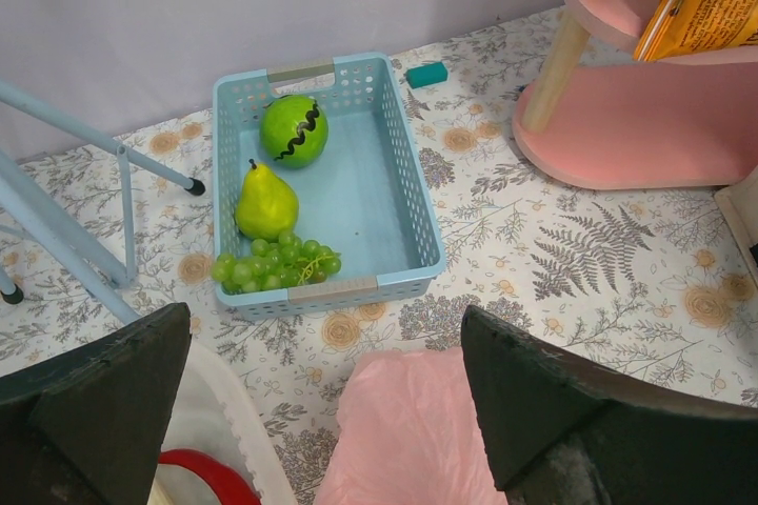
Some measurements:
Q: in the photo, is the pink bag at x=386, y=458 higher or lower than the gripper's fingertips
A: lower
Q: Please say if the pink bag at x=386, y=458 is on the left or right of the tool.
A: right
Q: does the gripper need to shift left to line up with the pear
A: yes
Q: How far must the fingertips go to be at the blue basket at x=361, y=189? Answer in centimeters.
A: ~41 centimetres
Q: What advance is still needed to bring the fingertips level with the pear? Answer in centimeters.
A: ~25 centimetres
